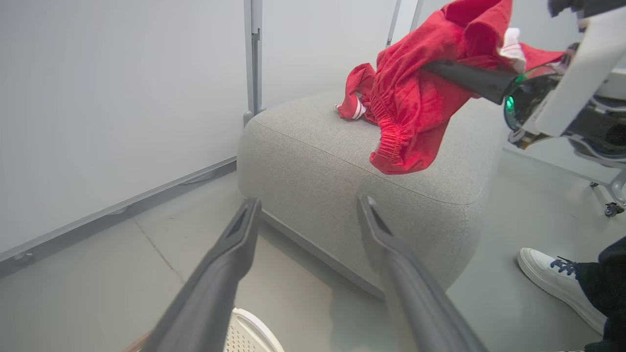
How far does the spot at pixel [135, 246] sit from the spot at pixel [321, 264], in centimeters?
47.8 cm

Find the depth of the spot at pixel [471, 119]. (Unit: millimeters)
618 mm

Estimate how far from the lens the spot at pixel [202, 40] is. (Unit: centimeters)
62.3 cm

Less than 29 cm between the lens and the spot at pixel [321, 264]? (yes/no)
No

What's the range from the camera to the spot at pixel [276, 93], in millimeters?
935 mm

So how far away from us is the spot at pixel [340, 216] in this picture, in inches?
17.3 in

